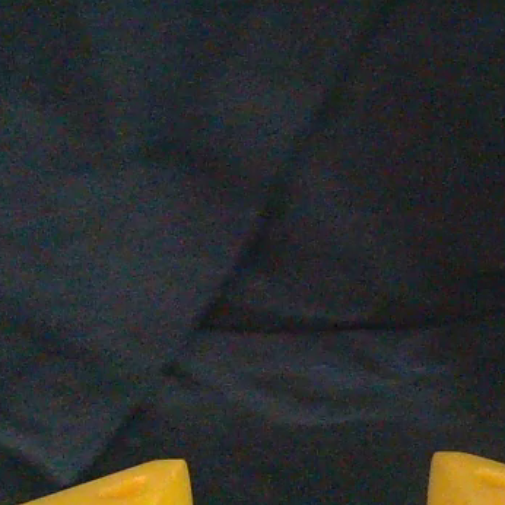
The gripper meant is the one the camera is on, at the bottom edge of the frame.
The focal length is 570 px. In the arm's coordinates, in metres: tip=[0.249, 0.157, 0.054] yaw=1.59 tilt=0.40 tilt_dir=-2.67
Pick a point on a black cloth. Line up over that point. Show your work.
Black cloth: pixel (294, 206)
Going straight down, the gripper lands at: (341, 405)
Error right in the picture ≈ -0.010 m
Error up in the picture ≈ 0.047 m
Picture right, in the arm's axes = (cos(yaw), sin(yaw)) = (cos(1.59), sin(1.59)) = (-0.019, 1.000)
Picture up, in the arm's axes = (-sin(yaw), cos(yaw)) = (-1.000, -0.019)
Move = error right × picture right + error up × picture up = -0.010 × (-0.019, 1.000) + 0.047 × (-1.000, -0.019) = (-0.047, -0.011) m
Target = tip + move = (0.249, 0.157) + (-0.047, -0.011) = (0.202, 0.146) m
Length of the move = √((-0.047)² + (-0.011)²) = 0.048 m
Lined up before moving (within 0.02 m)? 0.048 ≥ 0.02, so no
